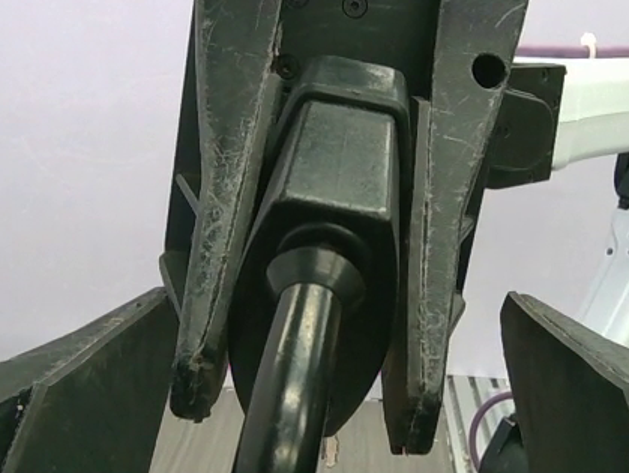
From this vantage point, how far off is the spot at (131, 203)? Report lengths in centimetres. 74.5 cm.
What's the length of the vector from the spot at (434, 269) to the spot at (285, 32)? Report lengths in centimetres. My estimate is 6.7 cm.
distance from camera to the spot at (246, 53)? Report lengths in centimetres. About 12.0 cm from the camera.
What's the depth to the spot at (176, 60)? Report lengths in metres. The spot at (176, 60) sits about 0.682 m away.
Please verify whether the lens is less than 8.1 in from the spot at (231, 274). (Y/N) Y
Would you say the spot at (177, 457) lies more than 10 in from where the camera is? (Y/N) Y
